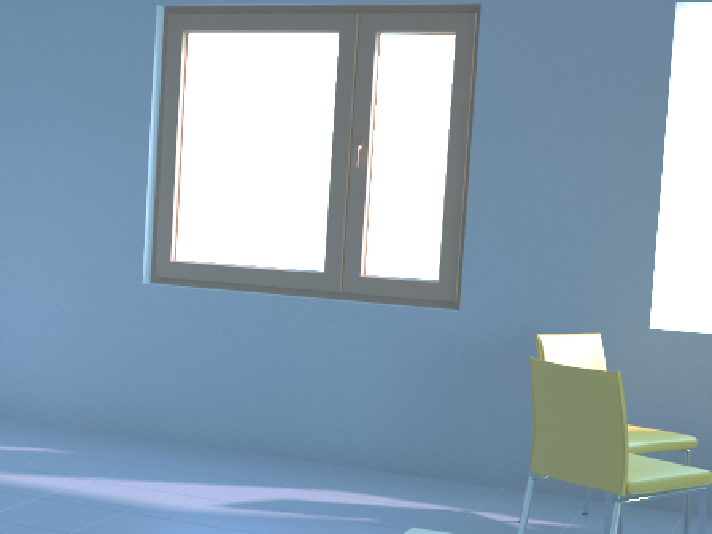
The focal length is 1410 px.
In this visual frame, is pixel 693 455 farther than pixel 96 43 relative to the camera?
No

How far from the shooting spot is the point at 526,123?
5.83 m

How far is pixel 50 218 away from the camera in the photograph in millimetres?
6547

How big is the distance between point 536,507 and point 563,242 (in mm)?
1066

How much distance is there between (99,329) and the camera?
255 inches

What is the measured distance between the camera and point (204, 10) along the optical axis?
6.35m

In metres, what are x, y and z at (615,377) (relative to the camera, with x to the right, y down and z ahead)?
(0.75, 0.32, 4.23)

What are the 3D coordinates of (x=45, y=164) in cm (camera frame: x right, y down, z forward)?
(-146, -49, 654)

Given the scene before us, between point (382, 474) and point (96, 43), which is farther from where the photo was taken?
point (96, 43)

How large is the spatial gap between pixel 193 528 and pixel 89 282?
6.58 feet

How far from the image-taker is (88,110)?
6463 mm

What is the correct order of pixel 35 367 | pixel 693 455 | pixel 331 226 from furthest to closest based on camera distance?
pixel 35 367 > pixel 331 226 > pixel 693 455

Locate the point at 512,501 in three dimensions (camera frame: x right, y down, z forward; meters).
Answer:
(0.61, 0.93, 5.66)

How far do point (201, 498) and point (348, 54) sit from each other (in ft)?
6.72

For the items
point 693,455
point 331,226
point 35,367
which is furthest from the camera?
point 35,367

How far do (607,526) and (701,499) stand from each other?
1.29 feet

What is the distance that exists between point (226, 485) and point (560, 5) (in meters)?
2.32

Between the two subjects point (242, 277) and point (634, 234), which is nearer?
point (634, 234)

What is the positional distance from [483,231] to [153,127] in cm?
160

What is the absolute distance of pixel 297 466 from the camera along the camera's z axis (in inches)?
238

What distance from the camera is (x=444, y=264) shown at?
6.01 m

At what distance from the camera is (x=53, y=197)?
6.53 metres

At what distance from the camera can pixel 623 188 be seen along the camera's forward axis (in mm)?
5726
